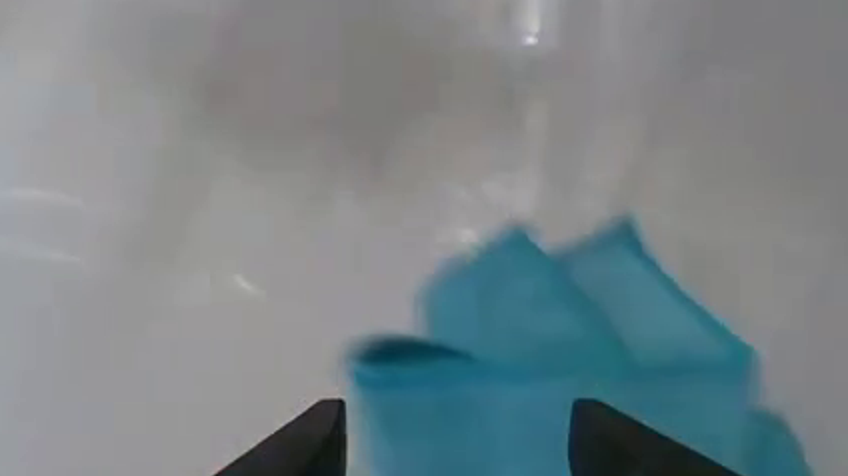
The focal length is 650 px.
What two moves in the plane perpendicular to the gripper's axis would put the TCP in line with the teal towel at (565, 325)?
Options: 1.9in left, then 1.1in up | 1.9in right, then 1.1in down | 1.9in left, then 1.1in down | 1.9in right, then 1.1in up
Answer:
1.9in right, then 1.1in down
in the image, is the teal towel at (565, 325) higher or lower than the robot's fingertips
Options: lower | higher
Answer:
higher
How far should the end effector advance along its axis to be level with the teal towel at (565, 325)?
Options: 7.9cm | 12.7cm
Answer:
12.7cm
